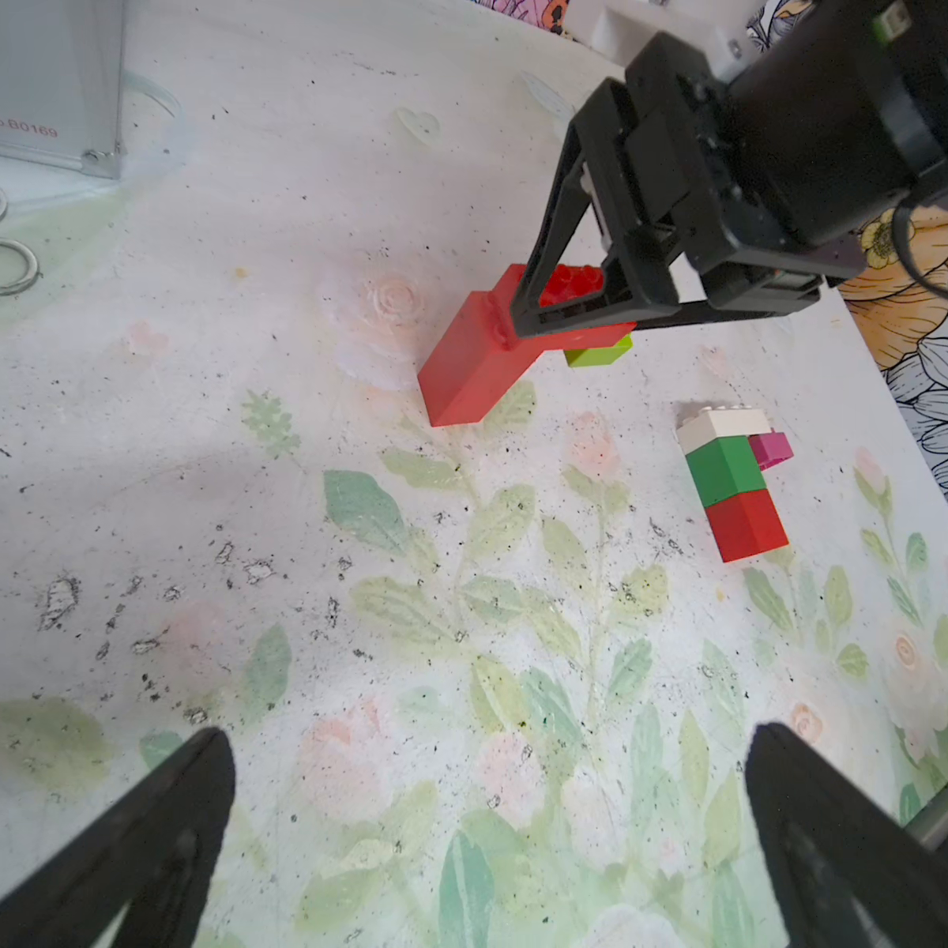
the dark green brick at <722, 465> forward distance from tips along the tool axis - 27 centimeters
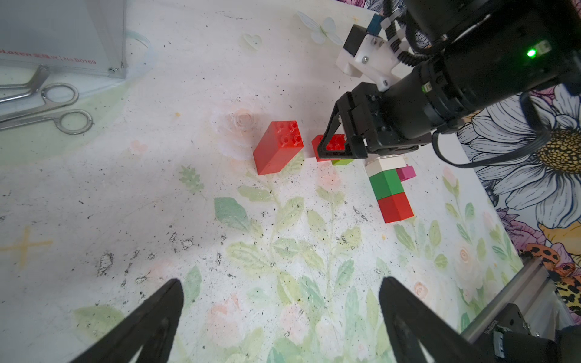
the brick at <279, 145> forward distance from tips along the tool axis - 14 centimeters
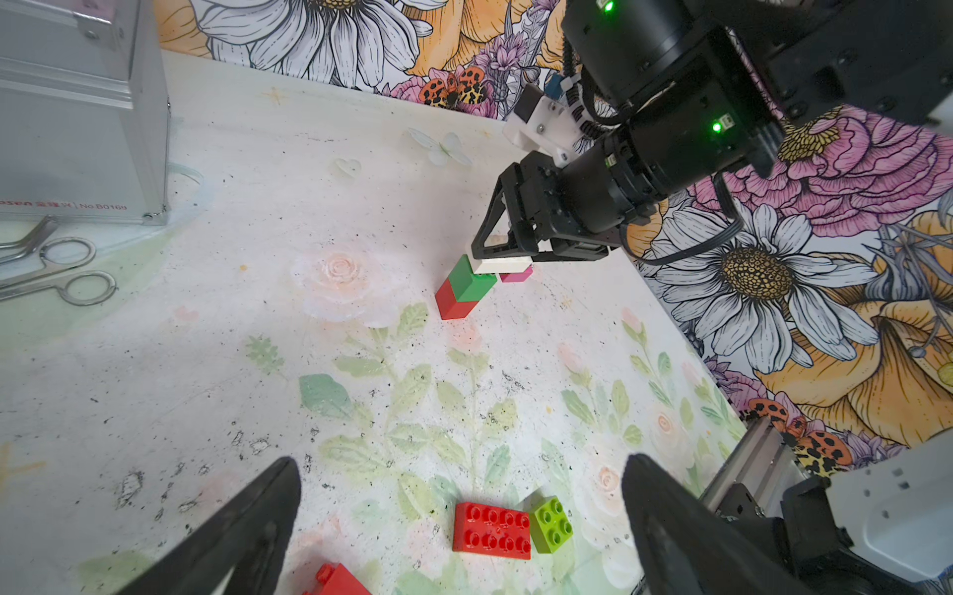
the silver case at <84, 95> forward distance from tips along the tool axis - 17 centimeters
